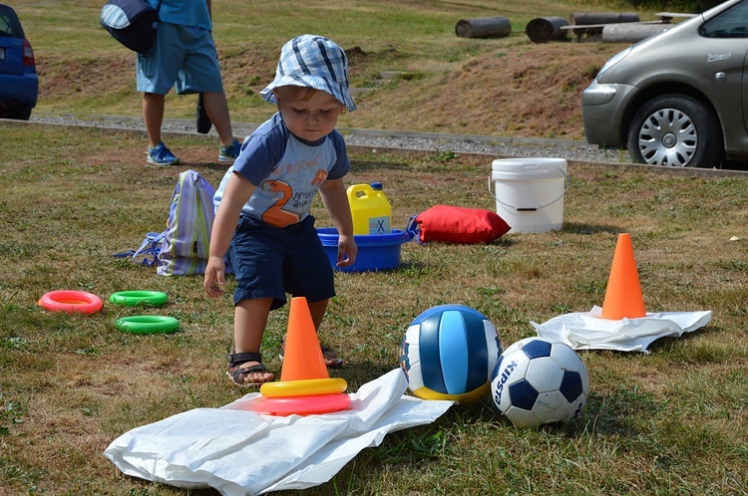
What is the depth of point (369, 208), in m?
5.922
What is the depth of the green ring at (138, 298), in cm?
483.2
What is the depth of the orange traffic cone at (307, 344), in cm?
331.2
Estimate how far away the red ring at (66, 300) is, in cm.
467.2
